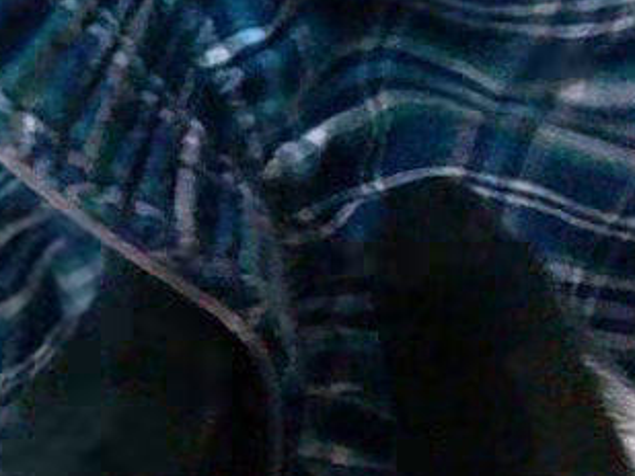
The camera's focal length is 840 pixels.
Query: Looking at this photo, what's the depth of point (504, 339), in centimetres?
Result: ~7.0 cm
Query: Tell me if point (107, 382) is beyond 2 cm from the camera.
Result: yes
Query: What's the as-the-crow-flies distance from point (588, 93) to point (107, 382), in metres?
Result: ~0.071 m
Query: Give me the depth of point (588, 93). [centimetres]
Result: ~10.4 cm
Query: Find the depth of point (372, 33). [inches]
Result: ~3.6 in
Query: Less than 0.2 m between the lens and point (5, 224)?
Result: yes
